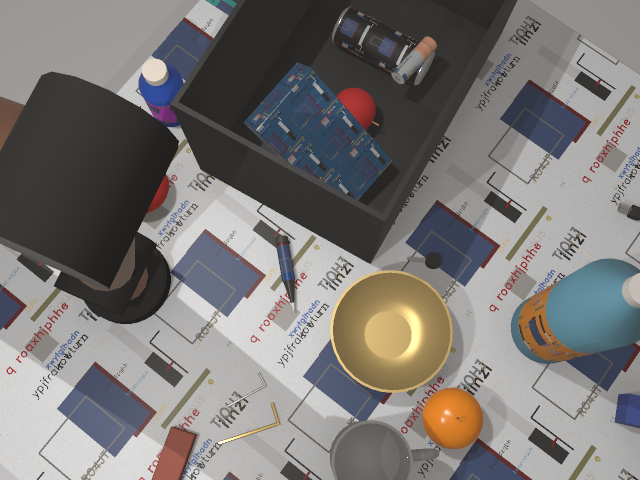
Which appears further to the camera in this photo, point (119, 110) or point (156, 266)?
point (156, 266)

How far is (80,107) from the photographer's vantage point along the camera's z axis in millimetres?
399

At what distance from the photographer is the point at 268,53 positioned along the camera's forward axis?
102.6 cm

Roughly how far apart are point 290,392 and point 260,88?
411 millimetres

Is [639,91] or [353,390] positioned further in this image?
[639,91]

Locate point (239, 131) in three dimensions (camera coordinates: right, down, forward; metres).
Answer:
(-0.109, -0.147, 1.045)

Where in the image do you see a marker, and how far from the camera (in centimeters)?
(286,266), 98.9 centimeters

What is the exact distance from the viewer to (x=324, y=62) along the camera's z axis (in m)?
1.068

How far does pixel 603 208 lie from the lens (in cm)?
102.5

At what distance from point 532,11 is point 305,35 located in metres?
0.323

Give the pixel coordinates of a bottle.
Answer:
(160, 89)

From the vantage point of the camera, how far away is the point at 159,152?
1.392 feet

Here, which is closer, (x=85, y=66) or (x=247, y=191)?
(x=247, y=191)

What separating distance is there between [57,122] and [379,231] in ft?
1.592

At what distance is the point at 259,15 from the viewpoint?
36.10 inches

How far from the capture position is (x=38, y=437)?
956mm

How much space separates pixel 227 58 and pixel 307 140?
0.133 meters

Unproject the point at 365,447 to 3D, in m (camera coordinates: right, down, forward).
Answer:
(0.056, 0.255, 0.951)

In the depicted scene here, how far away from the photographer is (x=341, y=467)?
0.945 metres
